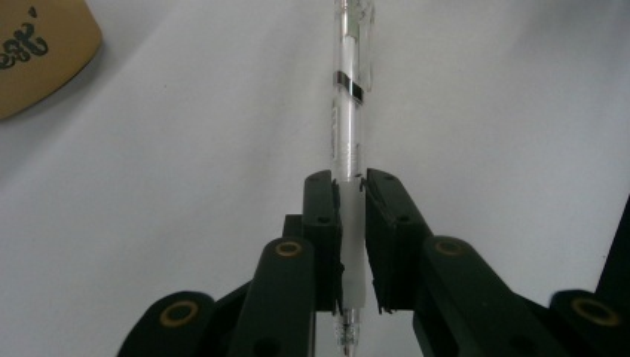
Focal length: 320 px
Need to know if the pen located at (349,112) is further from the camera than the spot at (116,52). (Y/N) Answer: N
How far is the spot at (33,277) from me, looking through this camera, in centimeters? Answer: 13.8 cm
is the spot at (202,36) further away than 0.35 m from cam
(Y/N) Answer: N
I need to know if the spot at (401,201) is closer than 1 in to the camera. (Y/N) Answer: N
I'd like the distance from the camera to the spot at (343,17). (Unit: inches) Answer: 4.2 in
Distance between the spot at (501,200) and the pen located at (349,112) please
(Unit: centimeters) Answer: 11.4 cm
